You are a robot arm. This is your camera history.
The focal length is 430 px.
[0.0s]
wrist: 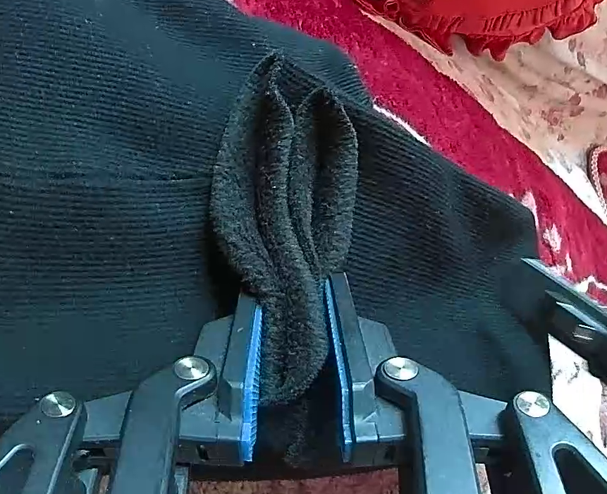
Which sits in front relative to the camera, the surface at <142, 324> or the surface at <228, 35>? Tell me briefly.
The surface at <142, 324> is nearer.
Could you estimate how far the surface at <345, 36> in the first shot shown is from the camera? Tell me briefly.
8.4 inches.
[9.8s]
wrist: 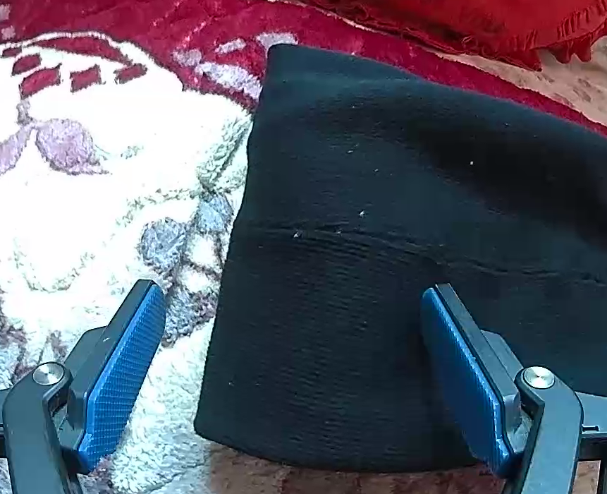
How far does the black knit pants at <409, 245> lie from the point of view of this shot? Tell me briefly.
About 5.3 inches from the camera.
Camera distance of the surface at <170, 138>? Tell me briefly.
It's 7.8 inches away.
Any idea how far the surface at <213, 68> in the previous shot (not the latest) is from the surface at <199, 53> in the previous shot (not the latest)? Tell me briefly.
Close to 0.3 inches.
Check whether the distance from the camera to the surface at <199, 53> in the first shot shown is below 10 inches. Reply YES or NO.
YES
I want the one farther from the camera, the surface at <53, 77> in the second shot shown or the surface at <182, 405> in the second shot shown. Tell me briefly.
Looks like the surface at <53, 77> in the second shot shown.
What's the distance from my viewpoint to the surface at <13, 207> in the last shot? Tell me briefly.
It's roughly 6.9 inches from the lens.
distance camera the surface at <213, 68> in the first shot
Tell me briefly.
The surface at <213, 68> in the first shot sits about 4.9 inches away.
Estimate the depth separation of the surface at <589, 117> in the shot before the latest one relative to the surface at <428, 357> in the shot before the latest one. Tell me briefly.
Something like 13.8 inches.
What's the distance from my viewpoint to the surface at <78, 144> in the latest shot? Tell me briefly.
It's 7.7 inches away.
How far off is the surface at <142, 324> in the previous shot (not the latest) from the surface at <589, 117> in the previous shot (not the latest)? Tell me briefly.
Close to 24.5 inches.
